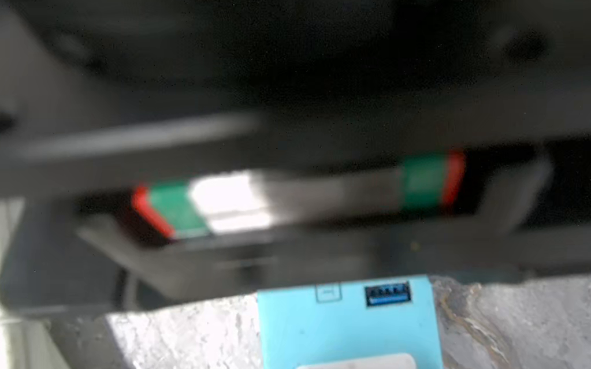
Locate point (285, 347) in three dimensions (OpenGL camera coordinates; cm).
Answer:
(-0.2, -4.1, -10.1)

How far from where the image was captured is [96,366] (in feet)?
0.42

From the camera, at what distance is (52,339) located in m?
0.13

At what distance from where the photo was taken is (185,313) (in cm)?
13.2

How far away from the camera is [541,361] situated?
0.442 ft

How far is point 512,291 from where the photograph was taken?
140 mm

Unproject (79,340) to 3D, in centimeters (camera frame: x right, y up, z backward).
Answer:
(-6.9, -4.7, -12.8)

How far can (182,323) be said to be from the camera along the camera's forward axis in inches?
5.15

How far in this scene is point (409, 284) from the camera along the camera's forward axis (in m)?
0.10

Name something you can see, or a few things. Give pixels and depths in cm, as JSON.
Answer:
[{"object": "socket", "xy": [388, 295], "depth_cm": 10.4}]

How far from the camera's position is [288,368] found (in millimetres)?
100
